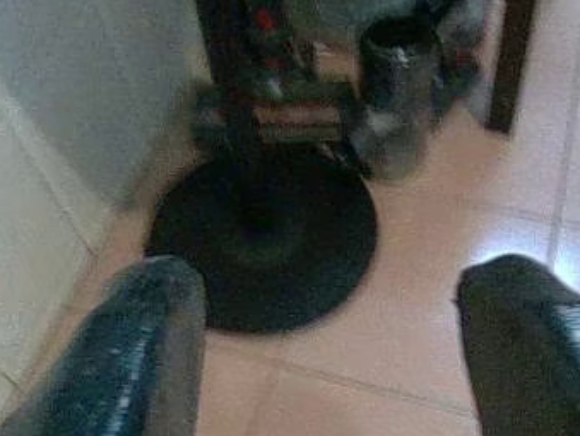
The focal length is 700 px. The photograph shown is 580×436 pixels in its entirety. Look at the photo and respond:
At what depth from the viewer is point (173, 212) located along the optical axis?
0.884 metres

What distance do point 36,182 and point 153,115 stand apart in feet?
0.774

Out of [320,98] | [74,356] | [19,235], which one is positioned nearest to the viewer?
[74,356]

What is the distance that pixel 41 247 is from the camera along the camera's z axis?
786 millimetres

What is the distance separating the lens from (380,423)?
0.738 m

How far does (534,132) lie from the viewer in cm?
92.5

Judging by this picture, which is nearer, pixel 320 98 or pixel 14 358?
pixel 14 358

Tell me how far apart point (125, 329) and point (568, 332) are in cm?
4.5

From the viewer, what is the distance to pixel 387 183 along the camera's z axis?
90.2 centimetres

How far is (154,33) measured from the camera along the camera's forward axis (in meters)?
0.916

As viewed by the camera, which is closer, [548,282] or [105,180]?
[548,282]

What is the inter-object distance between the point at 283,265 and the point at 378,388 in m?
0.184

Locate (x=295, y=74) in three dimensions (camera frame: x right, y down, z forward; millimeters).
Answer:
(7, -194, 963)

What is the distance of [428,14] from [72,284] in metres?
0.539

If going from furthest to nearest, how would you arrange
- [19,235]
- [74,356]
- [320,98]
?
[320,98] → [19,235] → [74,356]

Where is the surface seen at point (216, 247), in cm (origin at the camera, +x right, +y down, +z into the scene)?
(-8.9, 3.6, 85.0)

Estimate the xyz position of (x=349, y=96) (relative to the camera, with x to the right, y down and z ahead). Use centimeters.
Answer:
(7.9, -15.8, 92.5)

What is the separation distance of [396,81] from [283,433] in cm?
41.7

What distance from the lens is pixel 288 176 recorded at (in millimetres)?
897

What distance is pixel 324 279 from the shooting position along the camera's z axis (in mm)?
814

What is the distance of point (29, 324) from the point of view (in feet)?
2.603

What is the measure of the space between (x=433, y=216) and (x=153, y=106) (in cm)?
39.9
